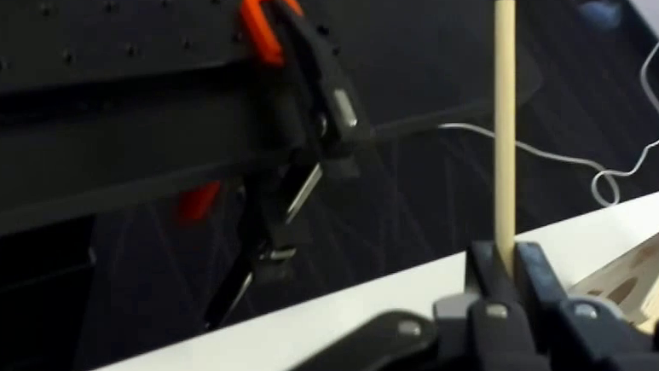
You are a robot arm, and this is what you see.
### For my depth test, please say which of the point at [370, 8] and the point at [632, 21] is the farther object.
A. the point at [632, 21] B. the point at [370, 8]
A.

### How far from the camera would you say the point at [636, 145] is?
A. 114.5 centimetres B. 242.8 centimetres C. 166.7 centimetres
B.

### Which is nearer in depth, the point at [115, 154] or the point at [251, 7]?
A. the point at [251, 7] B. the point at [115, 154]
B.

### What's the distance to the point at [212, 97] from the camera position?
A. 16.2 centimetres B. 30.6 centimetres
B.

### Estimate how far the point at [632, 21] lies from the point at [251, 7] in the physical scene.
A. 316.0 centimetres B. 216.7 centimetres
A.

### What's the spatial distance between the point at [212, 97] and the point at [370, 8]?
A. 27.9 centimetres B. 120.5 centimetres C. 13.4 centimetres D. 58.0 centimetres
C.

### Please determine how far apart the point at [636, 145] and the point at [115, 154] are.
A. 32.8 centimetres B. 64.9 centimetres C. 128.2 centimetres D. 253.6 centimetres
D.

